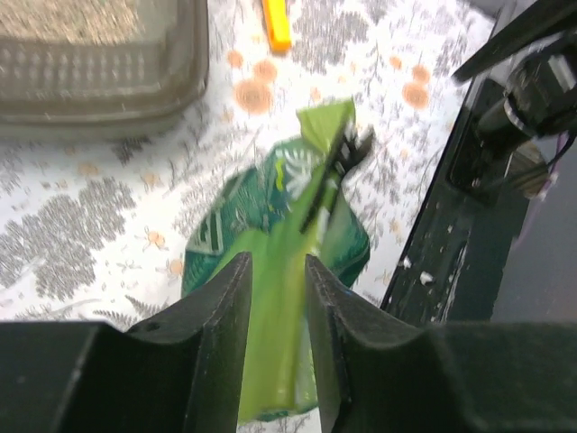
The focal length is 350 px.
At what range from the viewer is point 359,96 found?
1.468ft

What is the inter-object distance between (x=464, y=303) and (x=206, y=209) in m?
0.30

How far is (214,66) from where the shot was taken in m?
0.41

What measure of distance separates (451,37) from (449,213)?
287 mm

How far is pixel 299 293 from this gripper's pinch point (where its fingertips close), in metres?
0.02

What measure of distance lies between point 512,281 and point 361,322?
0.42 m

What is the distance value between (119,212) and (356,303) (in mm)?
300

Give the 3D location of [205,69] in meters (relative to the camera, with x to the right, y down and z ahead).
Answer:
(-0.071, -0.140, 0.329)

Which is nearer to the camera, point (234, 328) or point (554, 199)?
point (234, 328)

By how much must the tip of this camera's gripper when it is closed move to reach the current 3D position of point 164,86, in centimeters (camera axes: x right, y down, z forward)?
(-9.8, -13.1, 14.9)

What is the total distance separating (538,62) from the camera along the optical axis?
357 millimetres

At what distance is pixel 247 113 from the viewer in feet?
1.32

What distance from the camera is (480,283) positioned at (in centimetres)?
40.3

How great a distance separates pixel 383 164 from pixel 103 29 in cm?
35.0

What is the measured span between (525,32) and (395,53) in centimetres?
41.7

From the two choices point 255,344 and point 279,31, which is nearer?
point 255,344

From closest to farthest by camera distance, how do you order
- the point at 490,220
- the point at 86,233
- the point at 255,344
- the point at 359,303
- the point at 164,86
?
the point at 359,303, the point at 255,344, the point at 164,86, the point at 86,233, the point at 490,220

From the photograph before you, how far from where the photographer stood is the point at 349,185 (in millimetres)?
402

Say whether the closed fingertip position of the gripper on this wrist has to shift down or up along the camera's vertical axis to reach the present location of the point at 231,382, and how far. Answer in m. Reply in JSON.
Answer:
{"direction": "down", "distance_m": 0.024}

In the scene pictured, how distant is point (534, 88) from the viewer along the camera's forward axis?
36.4 cm

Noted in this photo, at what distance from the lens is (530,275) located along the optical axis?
1.388ft

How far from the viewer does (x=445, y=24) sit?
53.0 cm

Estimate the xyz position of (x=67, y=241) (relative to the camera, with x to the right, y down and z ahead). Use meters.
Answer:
(-0.194, 0.019, 0.317)

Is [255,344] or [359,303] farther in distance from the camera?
[255,344]

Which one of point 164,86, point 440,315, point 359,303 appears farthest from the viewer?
point 440,315

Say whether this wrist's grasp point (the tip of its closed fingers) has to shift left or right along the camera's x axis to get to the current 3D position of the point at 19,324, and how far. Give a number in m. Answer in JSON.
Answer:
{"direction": "left", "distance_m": 0.024}

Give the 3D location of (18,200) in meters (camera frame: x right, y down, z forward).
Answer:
(-0.239, -0.017, 0.318)
